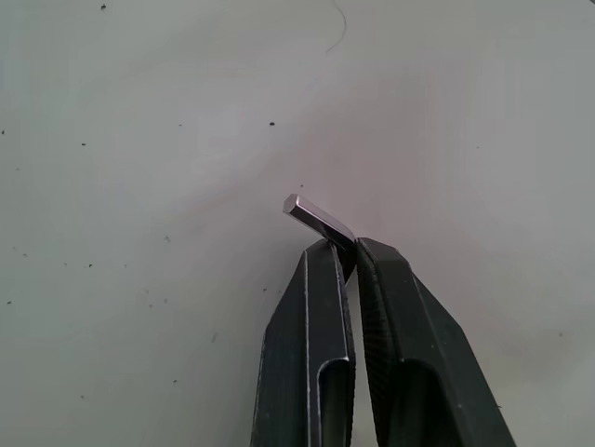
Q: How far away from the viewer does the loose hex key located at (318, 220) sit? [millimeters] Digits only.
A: 89
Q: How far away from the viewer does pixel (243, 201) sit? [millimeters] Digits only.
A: 108
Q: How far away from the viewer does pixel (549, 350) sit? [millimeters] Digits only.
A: 98
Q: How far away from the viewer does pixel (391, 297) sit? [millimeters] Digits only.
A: 68
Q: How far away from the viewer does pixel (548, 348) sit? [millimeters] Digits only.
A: 98
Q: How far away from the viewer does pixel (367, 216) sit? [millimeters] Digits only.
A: 107
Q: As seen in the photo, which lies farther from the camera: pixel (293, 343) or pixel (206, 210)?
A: pixel (206, 210)
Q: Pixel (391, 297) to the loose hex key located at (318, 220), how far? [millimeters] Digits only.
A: 28
